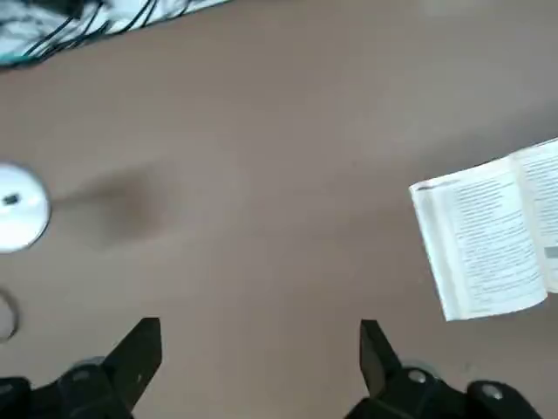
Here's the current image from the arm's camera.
> Estimate depth: pixel (52, 195).
0.561 metres
> Depth estimate for pixel (453, 335), please.
0.572 metres
> What's the camera's distance to the book @ (489, 244)?
0.522 metres
> Need the farther of pixel (16, 92) and pixel (78, 397) from the camera.
Pixel (16, 92)
> Along the viewing direction, how far away is pixel (209, 23)?
0.537 metres
> Report the depth value at pixel (481, 250).
0.526 metres
